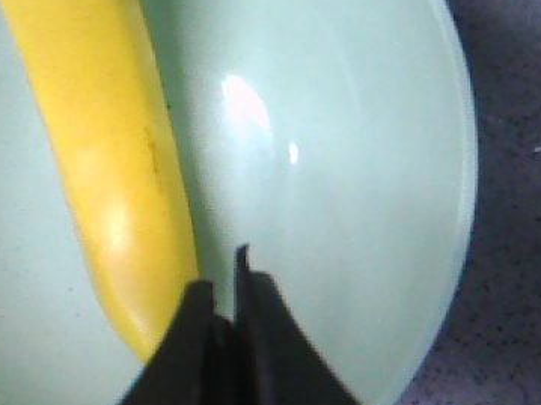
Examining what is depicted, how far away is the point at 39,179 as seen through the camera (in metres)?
0.267

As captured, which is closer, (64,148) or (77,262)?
(64,148)

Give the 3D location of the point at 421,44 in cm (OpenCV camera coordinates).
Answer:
(3.8, -4.0, 19.0)

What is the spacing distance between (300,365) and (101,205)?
14.9 centimetres

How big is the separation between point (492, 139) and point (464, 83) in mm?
101

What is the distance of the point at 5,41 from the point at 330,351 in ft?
0.502

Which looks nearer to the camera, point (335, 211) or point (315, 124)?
point (335, 211)

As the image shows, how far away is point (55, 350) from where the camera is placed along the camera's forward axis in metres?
0.245

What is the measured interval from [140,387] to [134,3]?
14.8cm

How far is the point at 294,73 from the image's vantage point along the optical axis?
0.258 metres

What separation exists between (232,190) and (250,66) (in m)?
0.045

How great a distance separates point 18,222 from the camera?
26.2 centimetres

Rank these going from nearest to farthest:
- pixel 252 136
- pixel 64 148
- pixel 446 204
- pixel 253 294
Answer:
pixel 253 294 → pixel 446 204 → pixel 64 148 → pixel 252 136

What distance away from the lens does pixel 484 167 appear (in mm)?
272

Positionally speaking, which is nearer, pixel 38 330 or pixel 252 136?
pixel 38 330

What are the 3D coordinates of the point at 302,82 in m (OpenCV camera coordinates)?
(0.011, -0.042, 0.259)

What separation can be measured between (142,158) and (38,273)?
0.065 m

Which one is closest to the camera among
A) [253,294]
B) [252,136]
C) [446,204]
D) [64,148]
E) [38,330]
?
[253,294]

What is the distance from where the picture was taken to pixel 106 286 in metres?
0.229

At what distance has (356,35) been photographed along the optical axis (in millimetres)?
225

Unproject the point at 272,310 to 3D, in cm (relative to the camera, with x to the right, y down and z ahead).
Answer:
(0.0, 1.4, 10.2)

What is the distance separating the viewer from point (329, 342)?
21.2 cm

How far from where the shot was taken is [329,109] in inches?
10.01
